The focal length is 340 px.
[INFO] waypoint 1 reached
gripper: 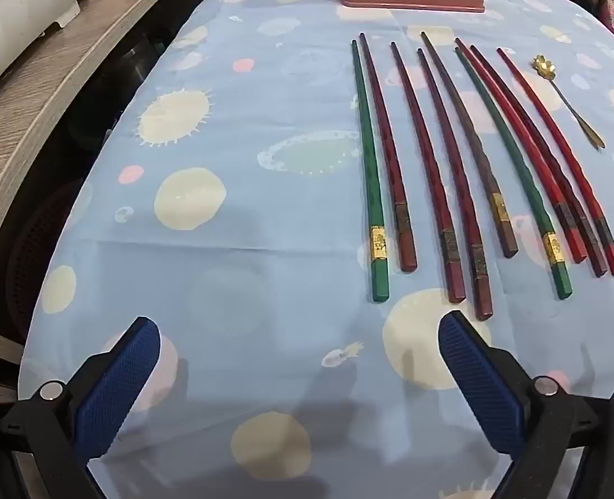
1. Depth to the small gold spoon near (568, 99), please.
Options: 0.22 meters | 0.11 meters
0.22 meters
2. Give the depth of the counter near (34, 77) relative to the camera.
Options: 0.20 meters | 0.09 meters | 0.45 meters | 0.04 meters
0.20 meters
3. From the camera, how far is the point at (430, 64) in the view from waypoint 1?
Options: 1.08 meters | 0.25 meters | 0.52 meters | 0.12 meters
0.25 meters
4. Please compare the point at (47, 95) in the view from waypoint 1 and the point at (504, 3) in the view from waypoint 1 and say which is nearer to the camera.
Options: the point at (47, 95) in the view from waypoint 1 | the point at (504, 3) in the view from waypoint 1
the point at (47, 95) in the view from waypoint 1
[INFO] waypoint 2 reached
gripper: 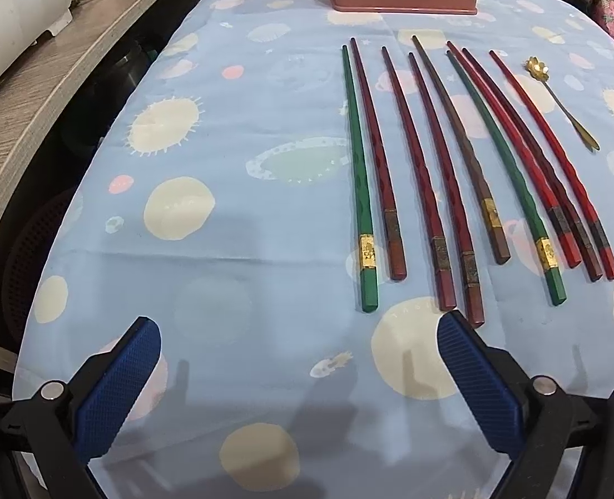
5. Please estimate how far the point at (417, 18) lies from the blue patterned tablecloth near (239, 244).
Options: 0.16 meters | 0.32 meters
0.32 meters
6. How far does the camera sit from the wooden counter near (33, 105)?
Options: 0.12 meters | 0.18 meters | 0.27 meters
0.18 meters
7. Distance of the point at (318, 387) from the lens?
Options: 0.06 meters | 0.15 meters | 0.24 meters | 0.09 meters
0.15 meters
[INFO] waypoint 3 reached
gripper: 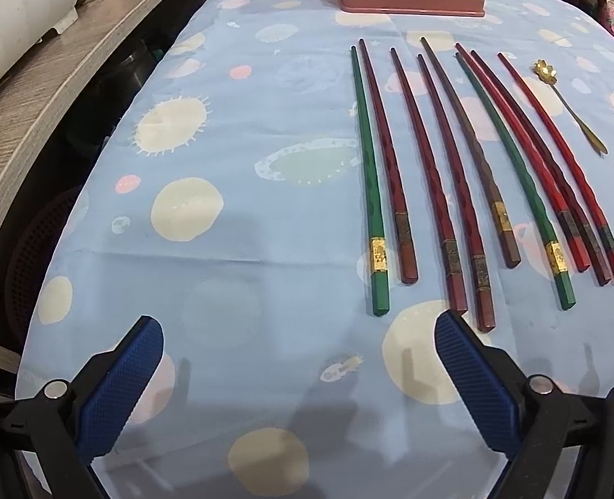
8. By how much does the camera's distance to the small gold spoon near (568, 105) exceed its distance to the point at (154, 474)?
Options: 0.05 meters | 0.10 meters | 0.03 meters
0.10 meters
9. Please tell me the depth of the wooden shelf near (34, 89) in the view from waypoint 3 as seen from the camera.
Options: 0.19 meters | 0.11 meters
0.19 meters
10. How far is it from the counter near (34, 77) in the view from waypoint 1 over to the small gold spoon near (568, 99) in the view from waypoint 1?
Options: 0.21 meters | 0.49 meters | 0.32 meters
0.49 meters
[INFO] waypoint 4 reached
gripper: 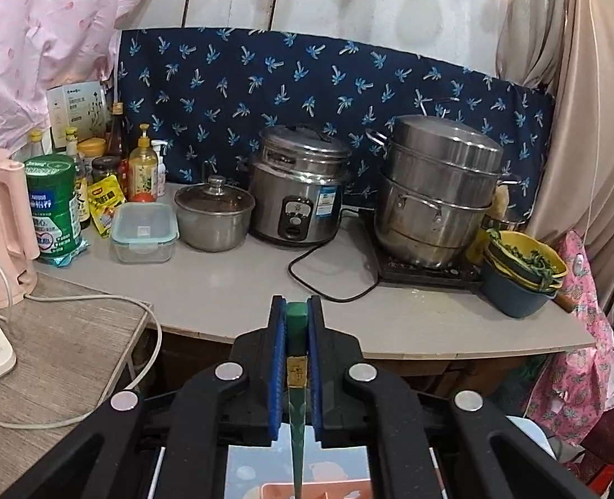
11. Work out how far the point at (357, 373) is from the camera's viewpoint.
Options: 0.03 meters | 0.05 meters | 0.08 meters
0.08 meters
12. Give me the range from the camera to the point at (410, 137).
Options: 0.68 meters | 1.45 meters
0.68 meters
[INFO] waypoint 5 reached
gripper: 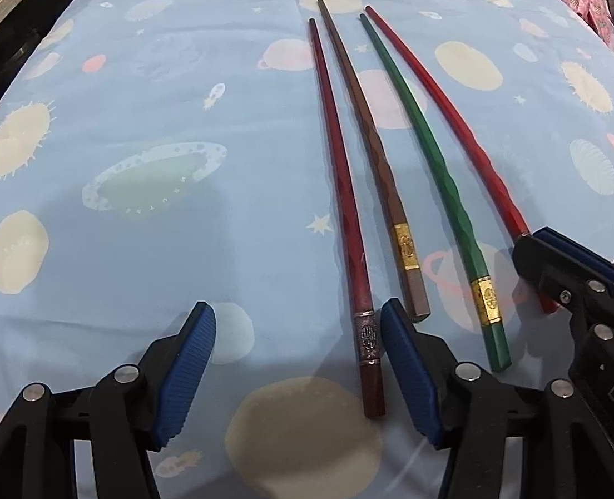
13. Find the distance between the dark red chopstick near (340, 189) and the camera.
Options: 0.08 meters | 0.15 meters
0.15 meters
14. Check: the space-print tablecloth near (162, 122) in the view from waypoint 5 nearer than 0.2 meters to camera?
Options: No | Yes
Yes
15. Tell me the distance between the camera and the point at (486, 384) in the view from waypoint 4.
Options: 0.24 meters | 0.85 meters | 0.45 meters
0.85 meters
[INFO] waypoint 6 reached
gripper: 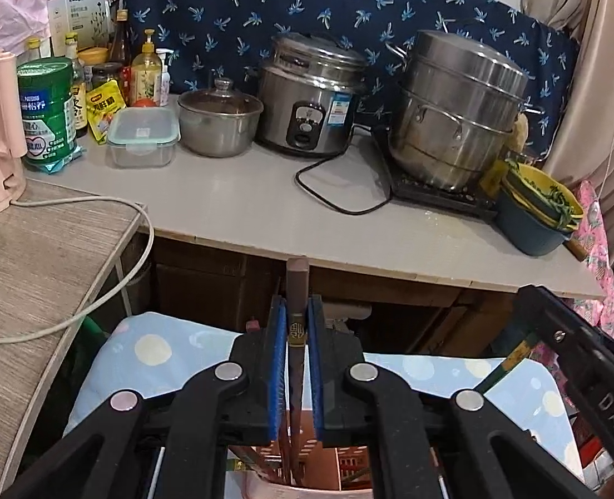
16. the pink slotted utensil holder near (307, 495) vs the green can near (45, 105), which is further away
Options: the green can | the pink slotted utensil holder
the green can
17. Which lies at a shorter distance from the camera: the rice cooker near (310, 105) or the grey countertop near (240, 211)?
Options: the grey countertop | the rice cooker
the grey countertop
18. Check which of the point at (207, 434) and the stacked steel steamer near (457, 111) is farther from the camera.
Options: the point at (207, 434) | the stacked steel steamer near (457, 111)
the stacked steel steamer near (457, 111)
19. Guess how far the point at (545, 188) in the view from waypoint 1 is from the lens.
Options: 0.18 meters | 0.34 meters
0.18 meters
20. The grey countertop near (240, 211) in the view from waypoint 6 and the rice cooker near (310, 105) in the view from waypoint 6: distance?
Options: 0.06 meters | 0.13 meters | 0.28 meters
0.28 meters
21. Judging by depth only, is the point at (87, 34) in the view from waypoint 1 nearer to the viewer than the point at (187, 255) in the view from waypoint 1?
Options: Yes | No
No
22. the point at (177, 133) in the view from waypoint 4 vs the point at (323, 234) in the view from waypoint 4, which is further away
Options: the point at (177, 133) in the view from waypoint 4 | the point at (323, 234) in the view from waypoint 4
the point at (177, 133) in the view from waypoint 4
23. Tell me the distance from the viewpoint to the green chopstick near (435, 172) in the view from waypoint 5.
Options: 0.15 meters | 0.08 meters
0.15 meters
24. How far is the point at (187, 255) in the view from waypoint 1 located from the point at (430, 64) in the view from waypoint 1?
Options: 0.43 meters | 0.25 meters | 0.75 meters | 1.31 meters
0.25 meters
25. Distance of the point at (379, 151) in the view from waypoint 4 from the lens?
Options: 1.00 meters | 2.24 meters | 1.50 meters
1.00 meters
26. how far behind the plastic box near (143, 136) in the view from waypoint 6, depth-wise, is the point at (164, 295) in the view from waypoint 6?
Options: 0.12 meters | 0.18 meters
0.18 meters
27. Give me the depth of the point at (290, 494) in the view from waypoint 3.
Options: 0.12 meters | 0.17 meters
0.12 meters
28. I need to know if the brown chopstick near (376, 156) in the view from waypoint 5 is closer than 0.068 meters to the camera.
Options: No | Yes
No
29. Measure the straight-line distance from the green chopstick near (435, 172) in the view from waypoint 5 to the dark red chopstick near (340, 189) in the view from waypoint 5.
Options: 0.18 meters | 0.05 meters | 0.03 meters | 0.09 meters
0.05 meters
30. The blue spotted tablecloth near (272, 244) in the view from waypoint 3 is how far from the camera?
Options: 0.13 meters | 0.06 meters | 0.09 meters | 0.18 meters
0.18 meters
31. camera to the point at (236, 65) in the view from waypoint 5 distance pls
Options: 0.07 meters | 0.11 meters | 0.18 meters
0.18 meters
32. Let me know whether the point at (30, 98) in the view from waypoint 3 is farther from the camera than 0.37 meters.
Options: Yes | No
No
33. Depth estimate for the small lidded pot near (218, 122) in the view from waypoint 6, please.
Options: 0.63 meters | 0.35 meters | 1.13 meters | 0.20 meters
0.63 meters
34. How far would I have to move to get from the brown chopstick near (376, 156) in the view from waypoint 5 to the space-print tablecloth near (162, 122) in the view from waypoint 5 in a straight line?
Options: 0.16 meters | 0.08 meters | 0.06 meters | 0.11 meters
0.11 meters
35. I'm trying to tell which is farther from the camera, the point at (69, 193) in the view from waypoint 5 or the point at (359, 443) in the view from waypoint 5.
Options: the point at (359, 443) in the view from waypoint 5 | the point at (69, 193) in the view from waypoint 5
the point at (69, 193) in the view from waypoint 5
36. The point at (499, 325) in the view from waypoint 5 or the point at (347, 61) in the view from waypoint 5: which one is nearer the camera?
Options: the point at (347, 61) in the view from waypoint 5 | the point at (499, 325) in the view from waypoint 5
the point at (499, 325) in the view from waypoint 5
